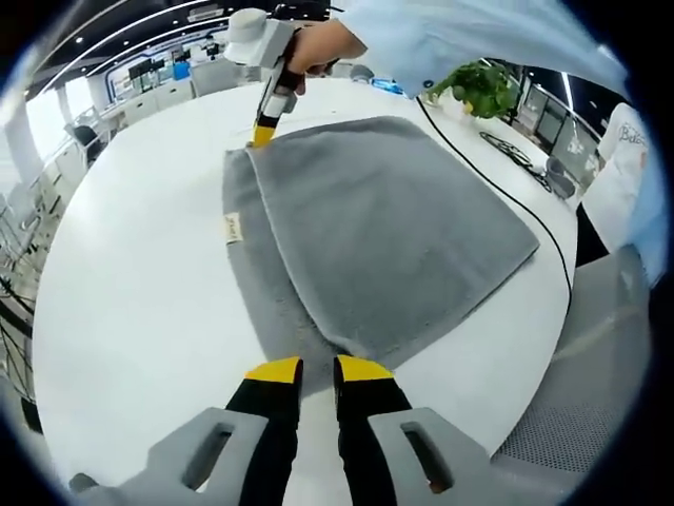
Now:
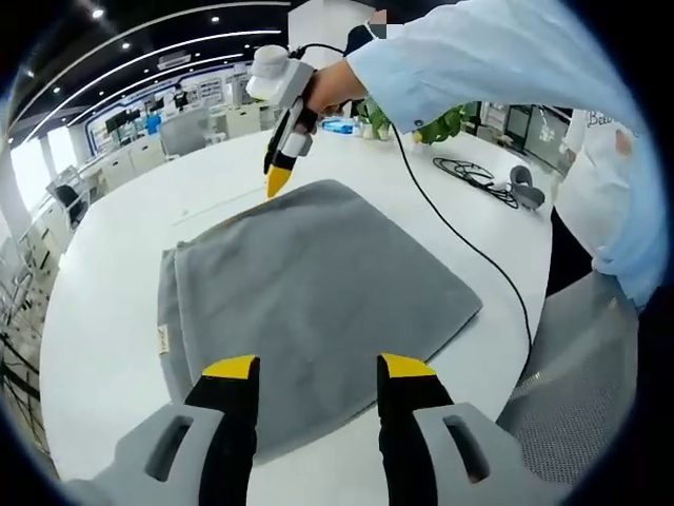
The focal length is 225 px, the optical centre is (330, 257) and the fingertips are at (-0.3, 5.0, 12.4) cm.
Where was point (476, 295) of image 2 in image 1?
[534, 235]
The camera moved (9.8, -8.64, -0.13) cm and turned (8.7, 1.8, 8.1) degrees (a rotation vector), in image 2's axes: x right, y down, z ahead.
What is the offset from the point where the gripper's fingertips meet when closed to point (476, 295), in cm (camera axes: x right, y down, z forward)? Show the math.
Same point in image 1: (534, 235)
Lens distortion: too large to triangulate
Depth: about 24.0 cm
Right of the camera: about 18.7 cm
Down from the camera: about 4.8 cm
From the fingertips = (right, down, depth) - fingertips = (18.7, 4.8, 24.0) - (-0.3, 5.0, 12.4) = (19.0, -0.2, 11.6) cm
Between the fingers? no
